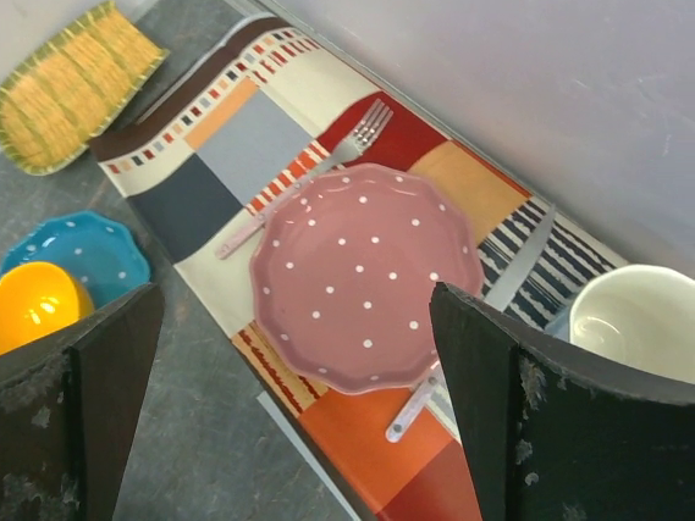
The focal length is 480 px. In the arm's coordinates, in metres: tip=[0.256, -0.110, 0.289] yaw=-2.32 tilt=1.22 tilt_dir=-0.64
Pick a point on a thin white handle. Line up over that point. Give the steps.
Thin white handle: at (417, 402)
Going straight down, the gripper lands at: (388, 357)
Gap right in the image ≈ 0.021 m
Gap up in the image ≈ -0.035 m
Image right, in the arm's axes = (cos(yaw), sin(yaw)) = (cos(-2.32), sin(-2.32)) = (-0.681, -0.732)
Image up, in the arm's axes = (-sin(yaw), cos(yaw)) = (0.732, -0.681)
Move = gap right × image right + gap up × image up = 0.021 × (-0.681, -0.732) + (-0.035) × (0.732, -0.681) = (-0.040, 0.008) m
Target = tip + move = (0.256, -0.110) + (-0.040, 0.008) = (0.216, -0.102) m
Length of the move = √((-0.040)² + 0.008²) = 0.041 m
Lined up to begin with (within 0.02 m)? 0.041 ≥ 0.02, so no
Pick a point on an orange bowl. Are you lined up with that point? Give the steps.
Orange bowl: at (37, 300)
Going straight down, the gripper lands at: (388, 357)
Gap right in the image ≈ -0.324 m
Gap up in the image ≈ 0.056 m
Image right, in the arm's axes = (cos(yaw), sin(yaw)) = (cos(-2.32), sin(-2.32)) = (-0.681, -0.732)
Image up, in the arm's axes = (-sin(yaw), cos(yaw)) = (0.732, -0.681)
Move = gap right × image right + gap up × image up = -0.324 × (-0.681, -0.732) + 0.056 × (0.732, -0.681) = (0.262, 0.199) m
Target = tip + move = (0.256, -0.110) + (0.262, 0.199) = (0.518, 0.089) m
Length of the move = √(0.262² + 0.199²) = 0.329 m
Lined up (within 0.02 m)? 0.329 ≥ 0.02, so no
